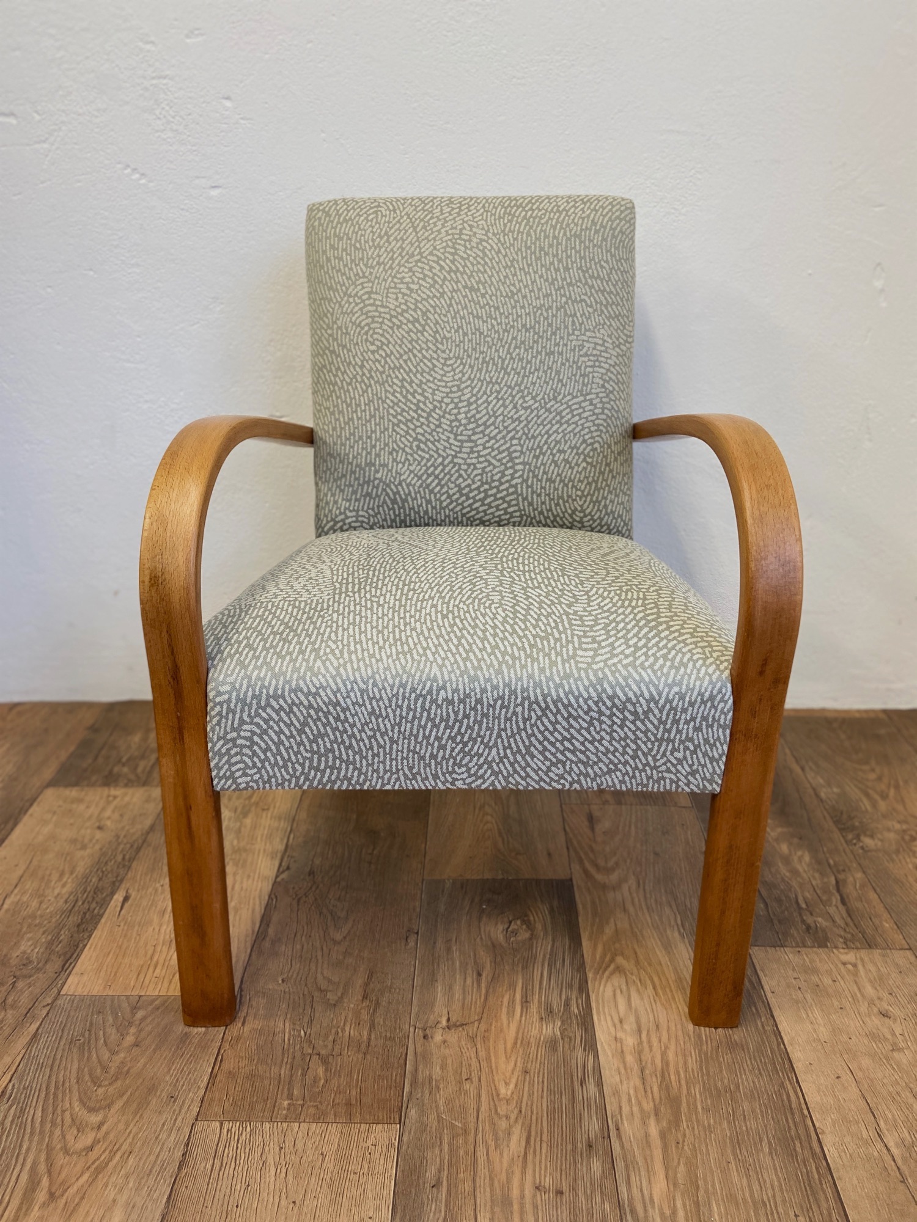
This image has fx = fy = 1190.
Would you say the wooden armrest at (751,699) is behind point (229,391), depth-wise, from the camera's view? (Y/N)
N
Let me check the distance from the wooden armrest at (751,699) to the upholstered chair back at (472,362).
Just about 2.0 ft.
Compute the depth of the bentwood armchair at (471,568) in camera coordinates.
The bentwood armchair at (471,568) sits about 4.3 ft away.
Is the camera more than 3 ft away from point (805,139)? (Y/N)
Y
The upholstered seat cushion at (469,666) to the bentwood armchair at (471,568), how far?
About 0.6 ft.
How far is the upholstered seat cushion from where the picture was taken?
Somewhere near 3.8 ft.
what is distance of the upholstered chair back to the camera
Around 5.1 ft.
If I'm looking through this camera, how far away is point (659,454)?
Somewhere near 6.2 ft.
